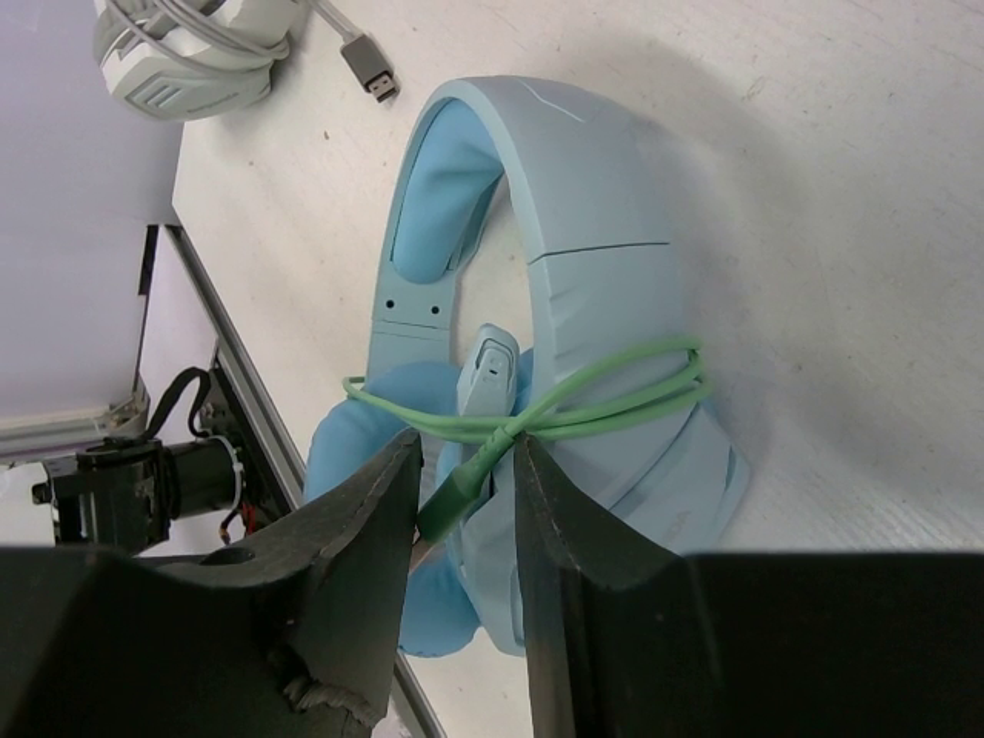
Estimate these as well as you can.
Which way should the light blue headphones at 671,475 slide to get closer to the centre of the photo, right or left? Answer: left
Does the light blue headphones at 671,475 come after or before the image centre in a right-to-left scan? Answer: before
